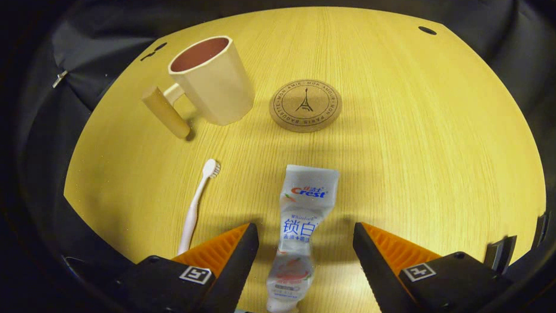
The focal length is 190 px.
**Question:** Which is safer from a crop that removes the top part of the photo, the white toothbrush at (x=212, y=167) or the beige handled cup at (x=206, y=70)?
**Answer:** the white toothbrush

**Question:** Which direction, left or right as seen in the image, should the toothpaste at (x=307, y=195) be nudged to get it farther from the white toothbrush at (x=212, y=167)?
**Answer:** right

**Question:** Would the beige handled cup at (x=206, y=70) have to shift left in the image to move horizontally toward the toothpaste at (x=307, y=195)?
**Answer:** no

